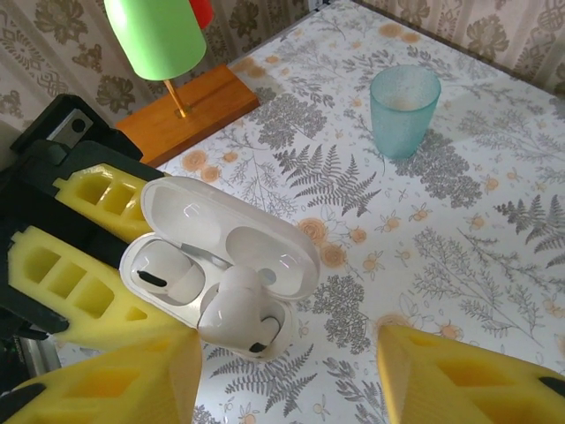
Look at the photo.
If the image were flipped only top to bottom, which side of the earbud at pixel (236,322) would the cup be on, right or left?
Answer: right
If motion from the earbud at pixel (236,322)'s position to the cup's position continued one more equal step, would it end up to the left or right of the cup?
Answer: right
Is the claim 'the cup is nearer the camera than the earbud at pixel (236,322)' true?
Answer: no
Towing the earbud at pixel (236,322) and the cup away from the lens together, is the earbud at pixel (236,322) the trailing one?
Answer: yes
